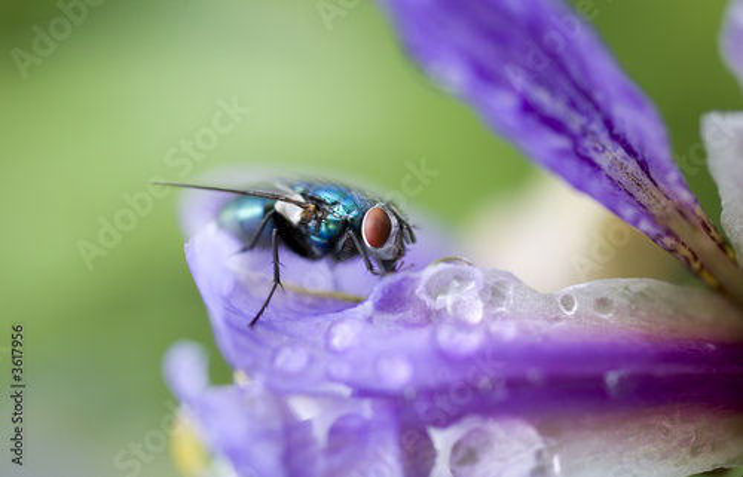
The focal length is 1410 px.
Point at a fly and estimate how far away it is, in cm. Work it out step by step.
Location: (315, 226)
Edge pixels: (167, 185), (413, 238)
Apparent size = √((413 - 167)² + (238 - 185)²) = 252 px
Real size ≈ 1.1 cm
Depth = focal length · real size / apparent size = 1410 · 1.1 / 252 = 6.2 cm
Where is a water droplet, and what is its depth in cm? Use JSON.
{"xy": [448, 284], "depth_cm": 5.5}
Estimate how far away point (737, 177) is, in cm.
5.6
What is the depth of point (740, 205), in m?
0.056
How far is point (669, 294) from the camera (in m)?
0.058
